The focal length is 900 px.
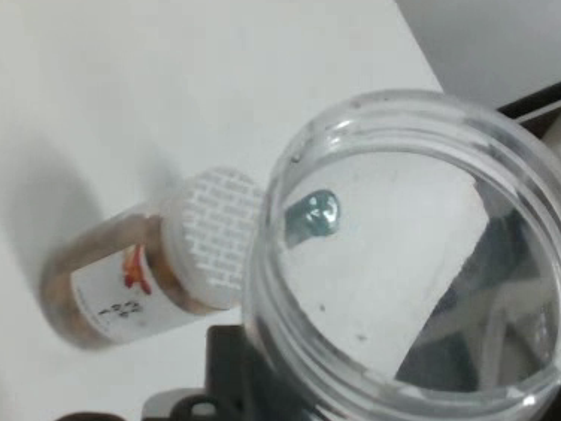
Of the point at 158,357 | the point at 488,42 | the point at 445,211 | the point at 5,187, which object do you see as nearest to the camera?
the point at 445,211

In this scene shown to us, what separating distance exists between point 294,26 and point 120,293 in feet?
1.139

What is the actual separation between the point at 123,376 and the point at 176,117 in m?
0.178

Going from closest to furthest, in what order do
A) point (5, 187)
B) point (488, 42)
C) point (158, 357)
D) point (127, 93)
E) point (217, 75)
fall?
point (5, 187)
point (158, 357)
point (127, 93)
point (217, 75)
point (488, 42)

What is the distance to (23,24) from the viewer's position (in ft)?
1.672

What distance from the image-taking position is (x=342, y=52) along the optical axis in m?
0.742

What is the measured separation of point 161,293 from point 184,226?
3.8 cm

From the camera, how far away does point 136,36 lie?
0.573 m

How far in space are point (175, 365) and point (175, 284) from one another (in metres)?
0.129

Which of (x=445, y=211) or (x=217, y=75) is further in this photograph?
(x=217, y=75)

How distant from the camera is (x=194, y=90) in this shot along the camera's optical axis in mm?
599

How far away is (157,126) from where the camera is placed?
563mm

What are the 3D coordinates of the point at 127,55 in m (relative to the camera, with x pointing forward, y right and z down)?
(0.562, -0.095, -0.096)

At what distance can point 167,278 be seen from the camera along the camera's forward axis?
0.400 meters

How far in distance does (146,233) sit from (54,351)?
0.099m

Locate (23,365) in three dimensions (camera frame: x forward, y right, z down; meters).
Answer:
(0.443, -0.129, 0.077)

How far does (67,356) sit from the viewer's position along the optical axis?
0.463 metres

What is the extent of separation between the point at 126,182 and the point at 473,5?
29.12 inches

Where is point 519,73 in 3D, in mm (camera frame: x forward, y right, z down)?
(1201, 307, -175)

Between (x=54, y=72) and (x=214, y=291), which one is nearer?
(x=214, y=291)

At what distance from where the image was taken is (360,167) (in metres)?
0.187

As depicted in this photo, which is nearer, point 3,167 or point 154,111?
point 3,167

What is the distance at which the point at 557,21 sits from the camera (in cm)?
113.7
